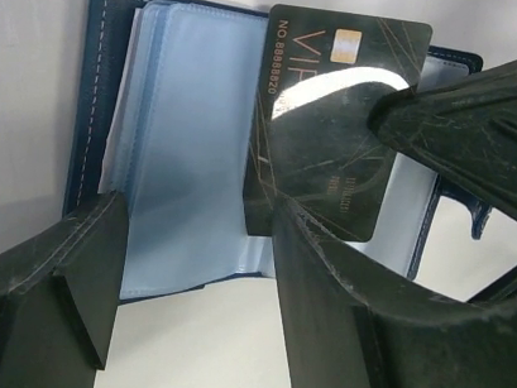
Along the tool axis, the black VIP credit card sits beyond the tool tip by five centimetres.
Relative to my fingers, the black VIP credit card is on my right.
